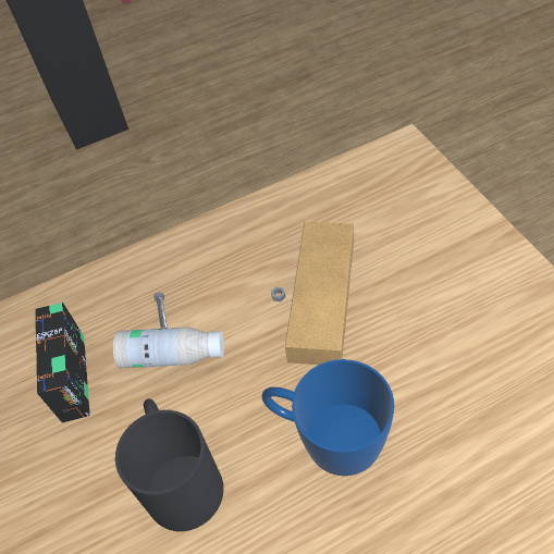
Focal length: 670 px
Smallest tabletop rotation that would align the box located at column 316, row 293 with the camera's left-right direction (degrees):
82°
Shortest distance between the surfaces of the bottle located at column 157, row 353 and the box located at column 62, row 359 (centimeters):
4.0 cm
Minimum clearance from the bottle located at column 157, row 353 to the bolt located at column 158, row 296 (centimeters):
1.5 cm
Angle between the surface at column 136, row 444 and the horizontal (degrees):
90°
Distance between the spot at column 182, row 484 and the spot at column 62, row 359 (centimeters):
21.9 cm
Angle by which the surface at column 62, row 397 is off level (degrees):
90°
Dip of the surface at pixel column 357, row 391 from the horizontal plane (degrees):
83°
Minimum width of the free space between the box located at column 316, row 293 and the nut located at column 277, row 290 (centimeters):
1.4 cm
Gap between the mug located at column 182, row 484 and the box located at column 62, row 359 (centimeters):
8.7 cm
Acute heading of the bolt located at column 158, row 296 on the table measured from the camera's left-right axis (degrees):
77°
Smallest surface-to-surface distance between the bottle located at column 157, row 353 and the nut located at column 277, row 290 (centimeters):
8.1 cm
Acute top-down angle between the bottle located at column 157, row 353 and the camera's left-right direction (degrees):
0°
